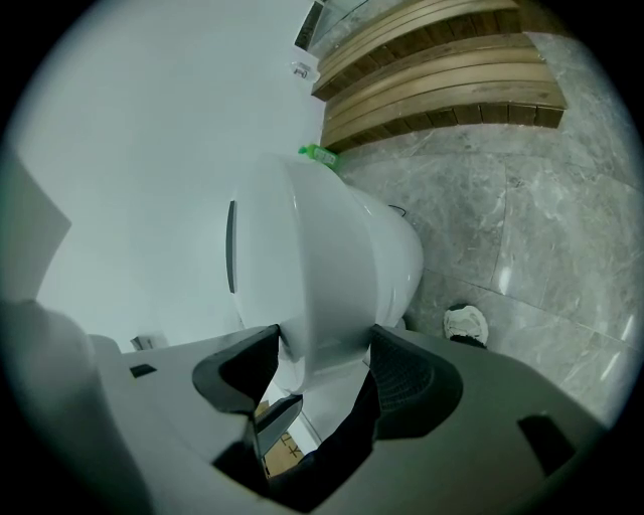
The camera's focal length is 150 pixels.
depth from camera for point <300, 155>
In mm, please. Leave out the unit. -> 682
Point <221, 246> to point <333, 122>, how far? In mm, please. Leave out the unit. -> 819
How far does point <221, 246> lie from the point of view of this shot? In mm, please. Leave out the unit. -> 598
